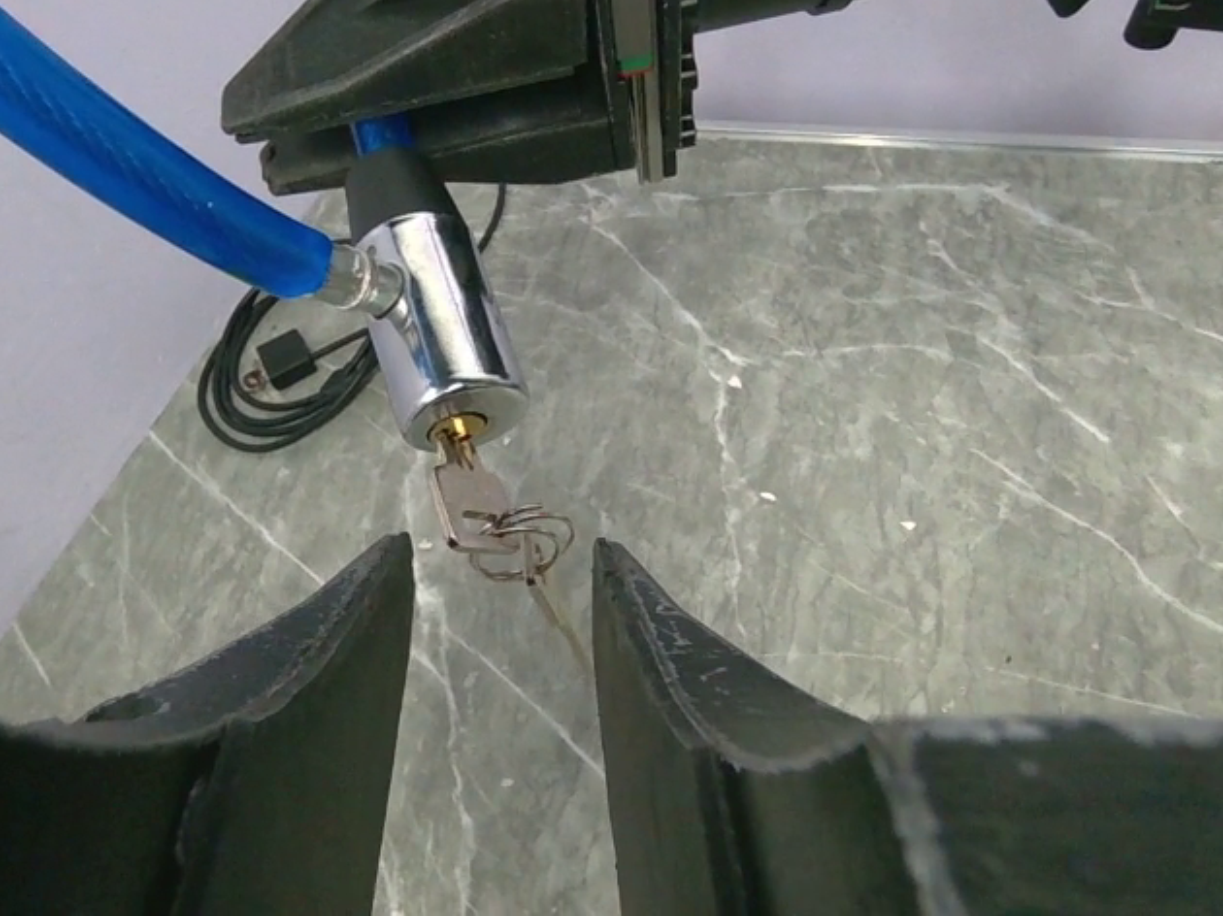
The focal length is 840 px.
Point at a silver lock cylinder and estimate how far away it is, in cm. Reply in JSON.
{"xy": [451, 371], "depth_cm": 14.5}
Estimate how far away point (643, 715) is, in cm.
7.9
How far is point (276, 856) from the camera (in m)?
0.070
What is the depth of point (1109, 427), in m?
0.392
